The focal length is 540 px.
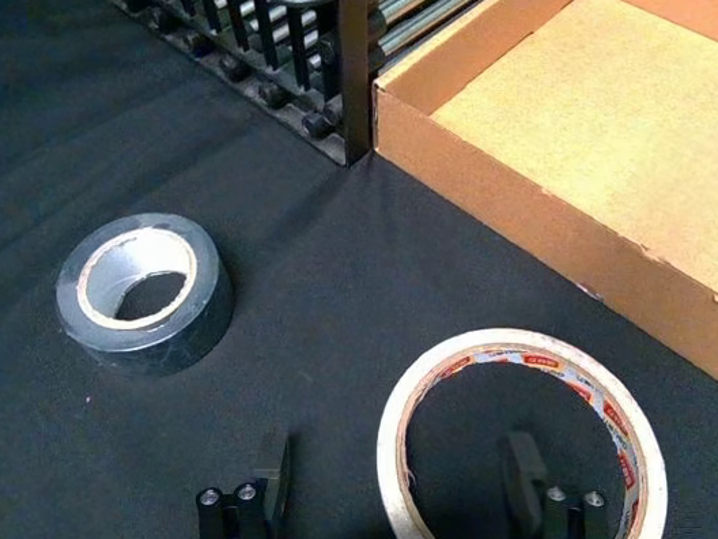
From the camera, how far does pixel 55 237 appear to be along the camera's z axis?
239 mm

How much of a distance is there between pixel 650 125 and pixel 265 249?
19.9 cm

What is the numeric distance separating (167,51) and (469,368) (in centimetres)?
24.7

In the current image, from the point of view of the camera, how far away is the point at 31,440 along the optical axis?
7.42 inches

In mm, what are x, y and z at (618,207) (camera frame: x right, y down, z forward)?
(116, -28, 236)

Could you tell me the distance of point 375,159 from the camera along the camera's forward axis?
0.256 meters

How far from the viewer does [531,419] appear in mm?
184

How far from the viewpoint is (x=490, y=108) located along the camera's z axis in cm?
27.4

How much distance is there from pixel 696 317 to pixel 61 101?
0.314 meters

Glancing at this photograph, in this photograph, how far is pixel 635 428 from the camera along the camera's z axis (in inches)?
6.73

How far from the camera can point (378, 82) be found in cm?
22.8

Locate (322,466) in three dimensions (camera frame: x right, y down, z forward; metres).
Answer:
(-0.012, 0.066, 0.179)

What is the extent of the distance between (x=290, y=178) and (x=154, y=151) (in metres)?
0.071

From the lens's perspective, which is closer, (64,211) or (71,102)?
(64,211)

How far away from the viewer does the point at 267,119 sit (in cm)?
27.6

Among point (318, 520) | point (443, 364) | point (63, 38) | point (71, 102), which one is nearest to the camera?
point (318, 520)

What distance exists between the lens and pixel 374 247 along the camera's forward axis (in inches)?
8.98

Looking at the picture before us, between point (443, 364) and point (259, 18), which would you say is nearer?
point (443, 364)

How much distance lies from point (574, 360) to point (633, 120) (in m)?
0.147

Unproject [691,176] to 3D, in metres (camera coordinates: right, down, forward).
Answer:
(0.156, -0.044, 0.245)

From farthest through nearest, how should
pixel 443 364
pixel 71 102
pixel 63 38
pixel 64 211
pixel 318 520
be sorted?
pixel 63 38 → pixel 71 102 → pixel 64 211 → pixel 443 364 → pixel 318 520

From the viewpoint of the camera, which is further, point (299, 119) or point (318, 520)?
point (299, 119)

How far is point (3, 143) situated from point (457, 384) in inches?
9.88
